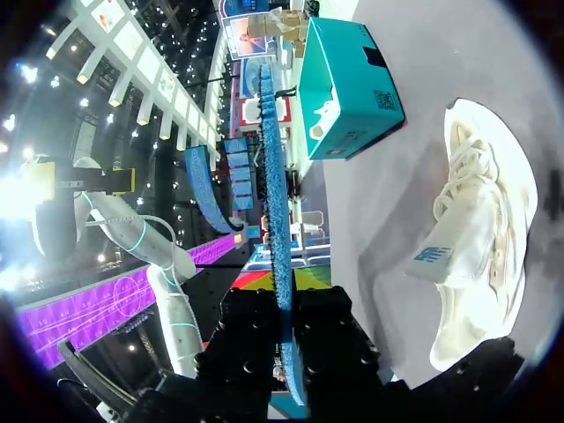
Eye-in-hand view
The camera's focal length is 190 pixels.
depth to pixel [160, 87] (m) = 5.0
farther from lens, pixel [231, 241] or pixel [375, 109] = pixel [231, 241]
camera-to-pixel [247, 254] distance (m) = 7.9
depth to pixel [204, 152] (m) = 7.0
